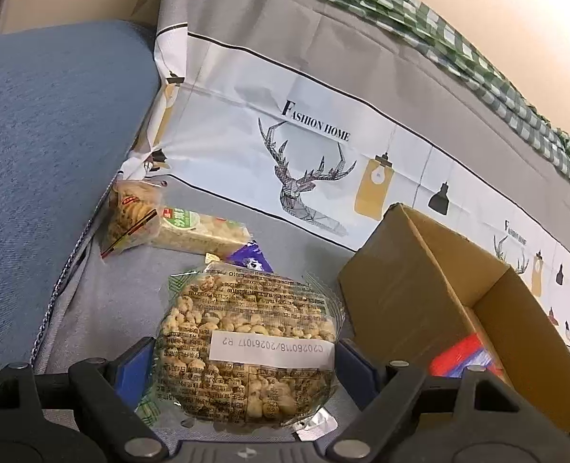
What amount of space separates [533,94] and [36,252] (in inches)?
48.18

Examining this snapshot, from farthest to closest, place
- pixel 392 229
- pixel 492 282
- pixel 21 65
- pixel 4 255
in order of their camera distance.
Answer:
pixel 492 282 → pixel 392 229 → pixel 21 65 → pixel 4 255

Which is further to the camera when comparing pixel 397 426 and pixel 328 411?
pixel 328 411

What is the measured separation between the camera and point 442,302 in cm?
28.7

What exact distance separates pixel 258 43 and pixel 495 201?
0.639 metres

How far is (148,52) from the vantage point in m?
0.425

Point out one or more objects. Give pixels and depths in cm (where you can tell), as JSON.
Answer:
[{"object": "purple wrapper", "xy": [252, 258]}, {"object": "grey sofa seat", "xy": [106, 293], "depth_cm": 26.5}, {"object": "cracker bag", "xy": [130, 217], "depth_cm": 27.4}, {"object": "deer-print cover", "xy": [330, 155], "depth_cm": 62.2}, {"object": "rice-cake bar", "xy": [202, 231], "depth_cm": 35.6}, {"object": "red packet", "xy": [464, 357]}]

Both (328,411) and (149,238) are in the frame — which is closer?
(328,411)

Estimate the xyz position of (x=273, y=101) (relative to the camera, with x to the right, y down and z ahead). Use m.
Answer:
(-0.017, -0.222, 0.580)

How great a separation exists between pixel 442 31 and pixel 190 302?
30.34 inches

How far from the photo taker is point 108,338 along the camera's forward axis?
230 mm

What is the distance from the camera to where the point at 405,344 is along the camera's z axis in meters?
0.309

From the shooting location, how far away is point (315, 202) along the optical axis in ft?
1.999

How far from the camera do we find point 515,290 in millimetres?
475

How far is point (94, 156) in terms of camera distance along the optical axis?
0.740 feet

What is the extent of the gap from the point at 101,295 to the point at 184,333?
0.579 ft

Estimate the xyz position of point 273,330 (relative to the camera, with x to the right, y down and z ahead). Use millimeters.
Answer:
(-4, 37, 131)

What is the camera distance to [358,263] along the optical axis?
1.441ft
